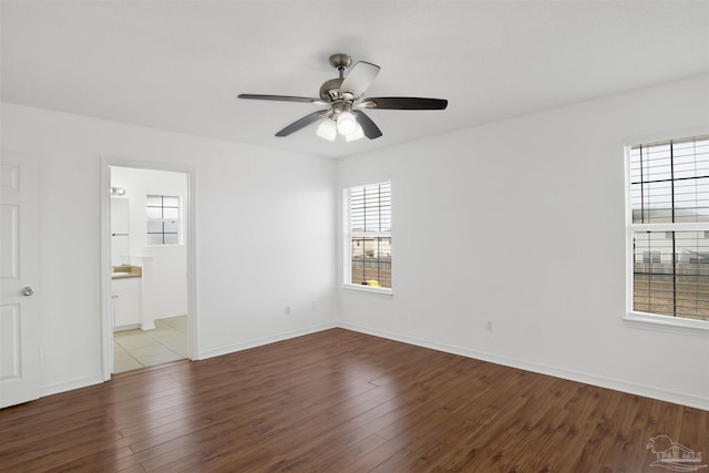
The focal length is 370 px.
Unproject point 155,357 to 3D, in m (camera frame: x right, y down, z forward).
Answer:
(-2.37, 1.44, 4.42)

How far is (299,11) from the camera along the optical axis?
2.00 metres

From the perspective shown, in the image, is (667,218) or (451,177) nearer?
(667,218)

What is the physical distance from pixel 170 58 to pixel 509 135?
3223mm

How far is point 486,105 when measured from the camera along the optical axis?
3502 mm

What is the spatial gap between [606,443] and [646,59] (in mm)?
2666

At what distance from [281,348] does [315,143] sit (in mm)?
2663

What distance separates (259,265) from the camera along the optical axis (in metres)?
4.90

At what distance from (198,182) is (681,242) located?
4.79 metres

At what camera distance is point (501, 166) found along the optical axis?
157 inches

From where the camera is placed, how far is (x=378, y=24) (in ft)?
7.00

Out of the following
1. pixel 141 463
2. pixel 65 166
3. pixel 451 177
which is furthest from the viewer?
pixel 451 177

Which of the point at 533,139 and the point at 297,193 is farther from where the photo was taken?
the point at 297,193

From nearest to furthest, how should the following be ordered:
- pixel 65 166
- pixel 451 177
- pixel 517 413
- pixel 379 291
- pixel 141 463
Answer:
1. pixel 141 463
2. pixel 517 413
3. pixel 65 166
4. pixel 451 177
5. pixel 379 291

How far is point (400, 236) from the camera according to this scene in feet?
16.4

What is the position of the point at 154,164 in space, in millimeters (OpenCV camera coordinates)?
(-2176, -784, 4027)

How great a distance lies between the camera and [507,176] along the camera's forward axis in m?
3.96

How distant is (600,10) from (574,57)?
547 mm

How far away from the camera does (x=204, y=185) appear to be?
4406 mm

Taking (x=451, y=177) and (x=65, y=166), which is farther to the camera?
(x=451, y=177)

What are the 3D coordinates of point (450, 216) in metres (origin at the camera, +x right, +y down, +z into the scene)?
(1.15, -0.24, 4.45)

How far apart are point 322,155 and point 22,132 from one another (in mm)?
3378

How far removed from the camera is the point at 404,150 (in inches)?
192
